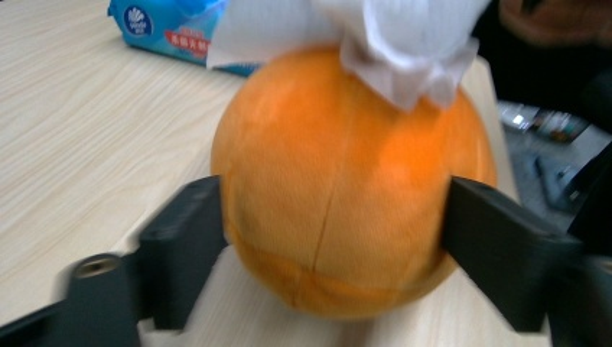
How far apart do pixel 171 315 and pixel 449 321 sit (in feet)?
0.465

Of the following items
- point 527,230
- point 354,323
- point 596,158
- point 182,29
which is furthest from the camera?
point 596,158

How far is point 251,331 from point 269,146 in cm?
10.1

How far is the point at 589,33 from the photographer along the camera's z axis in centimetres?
15.8

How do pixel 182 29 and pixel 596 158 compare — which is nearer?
pixel 182 29

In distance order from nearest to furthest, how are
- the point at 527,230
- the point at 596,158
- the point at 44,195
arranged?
the point at 527,230 → the point at 44,195 → the point at 596,158

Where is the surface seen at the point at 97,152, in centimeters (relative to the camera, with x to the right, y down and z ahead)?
(-14.7, -1.5, 22.0)

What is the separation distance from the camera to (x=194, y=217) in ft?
0.239

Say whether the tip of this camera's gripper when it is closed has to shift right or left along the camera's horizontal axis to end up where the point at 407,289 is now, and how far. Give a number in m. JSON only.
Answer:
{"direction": "right", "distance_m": 0.020}

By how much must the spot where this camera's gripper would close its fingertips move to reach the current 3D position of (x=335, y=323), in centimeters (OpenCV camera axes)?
(0.5, 6.5, 3.8)

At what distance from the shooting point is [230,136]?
98mm

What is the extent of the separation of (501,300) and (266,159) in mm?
66

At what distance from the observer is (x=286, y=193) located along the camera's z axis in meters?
0.085

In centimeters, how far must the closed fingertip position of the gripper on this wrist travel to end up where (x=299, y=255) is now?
3.3

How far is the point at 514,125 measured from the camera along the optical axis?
1.406 meters

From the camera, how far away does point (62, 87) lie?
0.273 m

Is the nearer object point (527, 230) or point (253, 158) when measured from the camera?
point (527, 230)

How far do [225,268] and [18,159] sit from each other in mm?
168

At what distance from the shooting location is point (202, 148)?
0.758 feet

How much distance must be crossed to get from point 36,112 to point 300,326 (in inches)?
10.32

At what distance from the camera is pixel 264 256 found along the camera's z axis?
0.297 ft

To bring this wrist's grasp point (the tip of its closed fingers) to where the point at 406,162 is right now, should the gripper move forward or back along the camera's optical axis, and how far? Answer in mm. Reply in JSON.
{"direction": "back", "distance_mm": 19}

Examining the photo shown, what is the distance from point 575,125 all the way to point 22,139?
5.875 feet

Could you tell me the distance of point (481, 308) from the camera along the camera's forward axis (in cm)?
16.1

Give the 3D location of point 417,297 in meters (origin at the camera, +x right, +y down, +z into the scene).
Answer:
(0.034, 0.038, 0.096)

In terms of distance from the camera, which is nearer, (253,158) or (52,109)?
(253,158)

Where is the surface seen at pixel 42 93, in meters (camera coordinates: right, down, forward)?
(-0.224, -0.068, 0.264)
